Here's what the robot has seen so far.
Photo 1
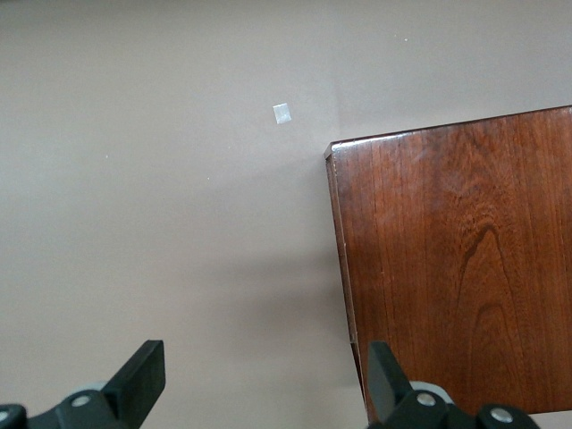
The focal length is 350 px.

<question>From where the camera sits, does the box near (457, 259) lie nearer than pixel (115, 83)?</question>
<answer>Yes.</answer>
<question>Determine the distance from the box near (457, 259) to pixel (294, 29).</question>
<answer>42.8 centimeters.</answer>
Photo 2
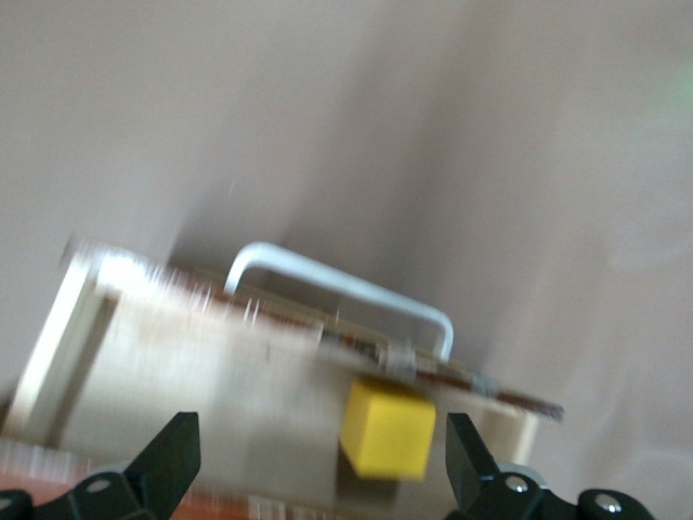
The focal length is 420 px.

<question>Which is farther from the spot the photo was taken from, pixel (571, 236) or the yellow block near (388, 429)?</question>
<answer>Pixel (571, 236).</answer>
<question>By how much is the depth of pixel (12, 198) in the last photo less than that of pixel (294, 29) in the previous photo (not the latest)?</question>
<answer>19.0 centimeters.</answer>
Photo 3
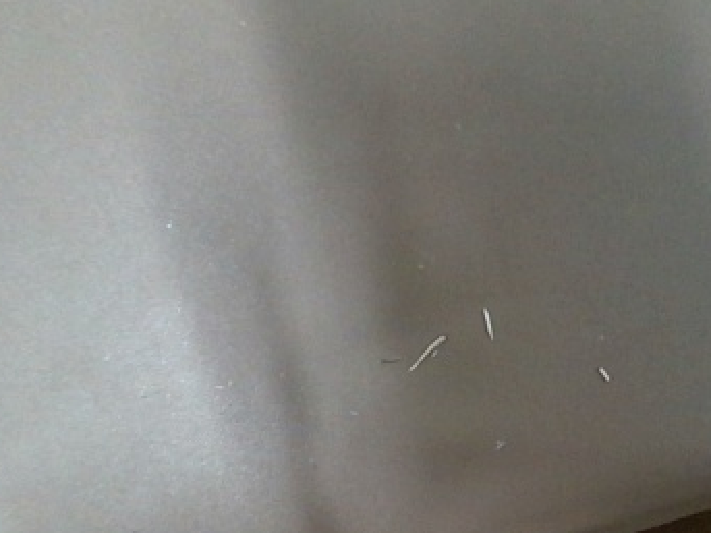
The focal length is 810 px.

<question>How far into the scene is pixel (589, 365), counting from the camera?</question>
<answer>28.2 centimeters.</answer>
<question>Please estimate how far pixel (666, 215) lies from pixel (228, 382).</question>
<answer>16.5 centimeters.</answer>
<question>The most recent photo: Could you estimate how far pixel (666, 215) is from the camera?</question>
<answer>28.1 centimeters.</answer>
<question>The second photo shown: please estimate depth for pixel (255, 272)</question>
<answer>42.0 centimeters.</answer>
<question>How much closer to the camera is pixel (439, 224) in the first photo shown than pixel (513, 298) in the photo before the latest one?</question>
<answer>12.5 centimeters.</answer>
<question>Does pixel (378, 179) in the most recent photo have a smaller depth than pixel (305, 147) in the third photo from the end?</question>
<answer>Yes.</answer>
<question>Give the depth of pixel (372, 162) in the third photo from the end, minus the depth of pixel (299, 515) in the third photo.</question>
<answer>9.0 centimeters.</answer>
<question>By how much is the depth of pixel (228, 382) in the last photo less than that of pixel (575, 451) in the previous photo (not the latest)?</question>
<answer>25.2 centimeters.</answer>
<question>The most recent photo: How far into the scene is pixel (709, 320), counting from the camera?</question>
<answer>28.3 centimeters.</answer>
